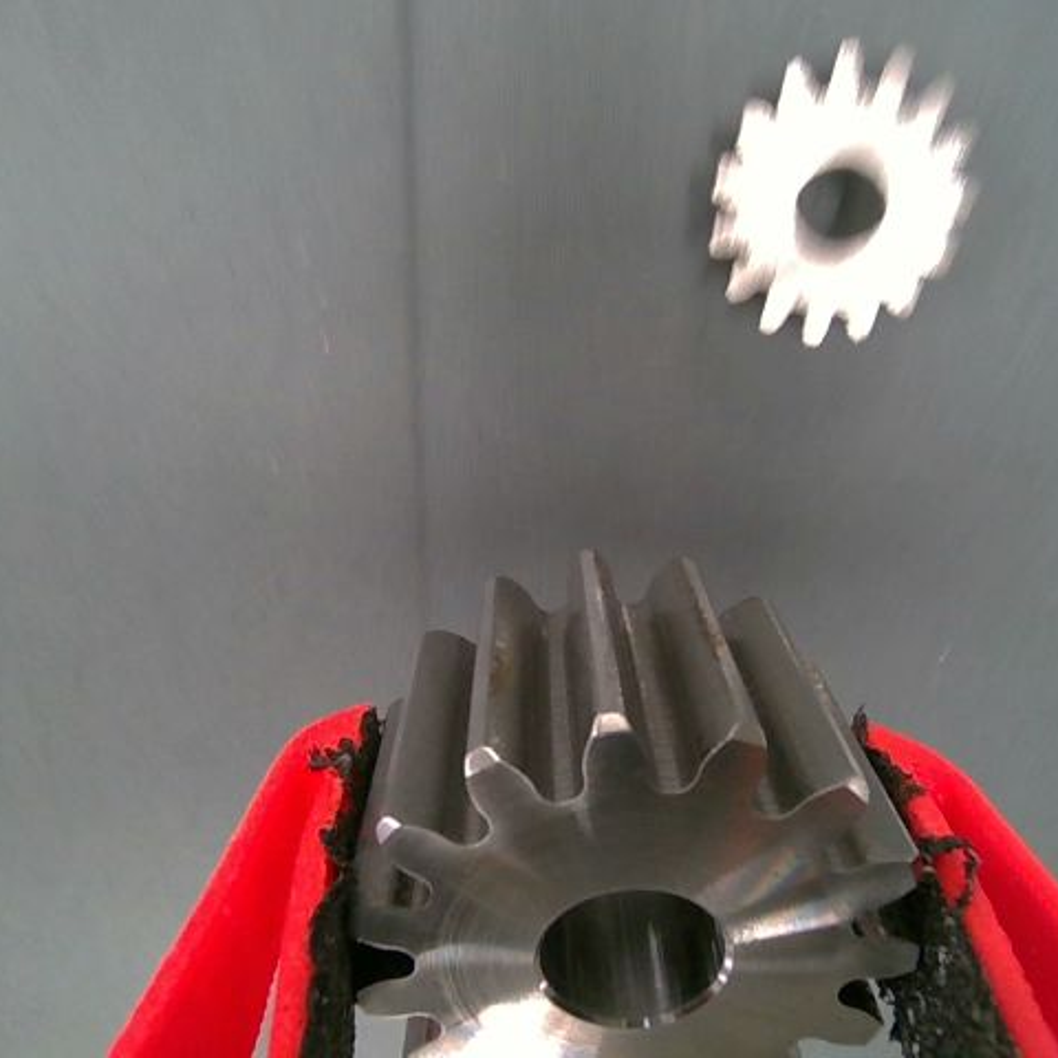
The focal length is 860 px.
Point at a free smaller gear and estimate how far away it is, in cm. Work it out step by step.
Position in the image: (882, 137)
Edges: (726, 152), (953, 233)
Span in pixels = √((953 - 726)² + (233 - 152)²) = 241 px
Real span ≈ 4.5 cm
Distance from the camera = focal length · real span / span in pixels = 860 · 4.5 / 241 = 16.1 cm
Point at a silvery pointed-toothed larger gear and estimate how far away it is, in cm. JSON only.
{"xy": [633, 836], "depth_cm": 6.8}
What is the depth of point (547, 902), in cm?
7.1
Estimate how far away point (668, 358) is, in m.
0.178
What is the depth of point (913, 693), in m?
0.210
